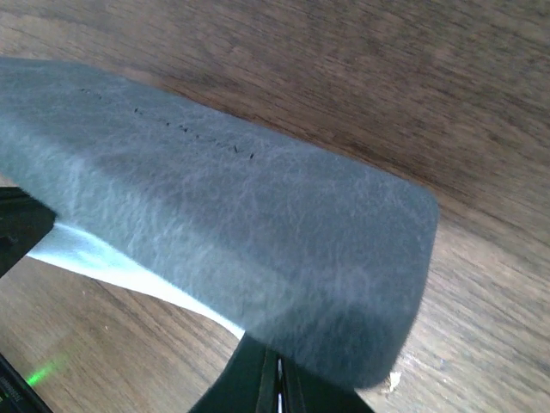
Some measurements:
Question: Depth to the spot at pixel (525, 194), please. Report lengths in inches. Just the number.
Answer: 4.0

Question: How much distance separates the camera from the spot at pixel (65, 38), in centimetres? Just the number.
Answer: 18.3

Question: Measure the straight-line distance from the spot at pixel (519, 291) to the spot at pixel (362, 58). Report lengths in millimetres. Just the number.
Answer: 93

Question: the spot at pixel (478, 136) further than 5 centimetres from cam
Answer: Yes.

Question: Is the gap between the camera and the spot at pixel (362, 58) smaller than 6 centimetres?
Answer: No.

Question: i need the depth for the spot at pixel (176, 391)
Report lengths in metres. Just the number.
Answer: 0.210

